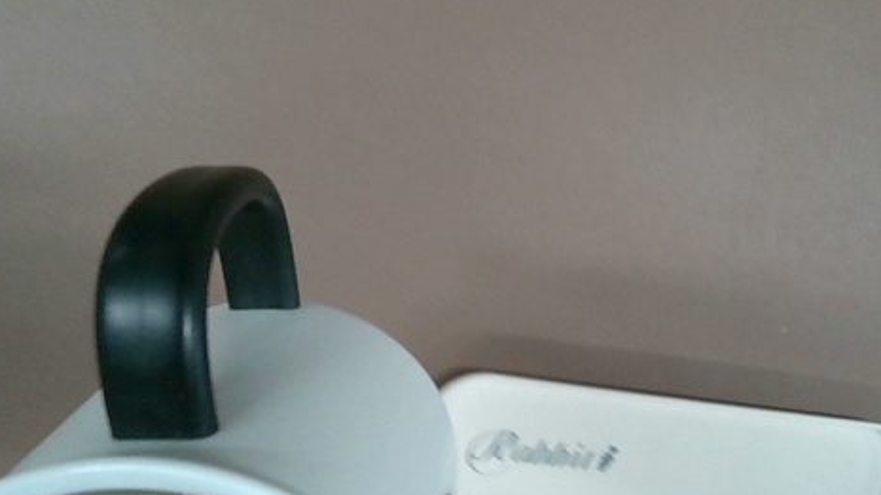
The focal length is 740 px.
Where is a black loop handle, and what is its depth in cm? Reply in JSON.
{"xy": [197, 213], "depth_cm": 11.2}
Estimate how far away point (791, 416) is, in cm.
43.8
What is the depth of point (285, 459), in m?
0.12
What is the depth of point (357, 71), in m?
0.38
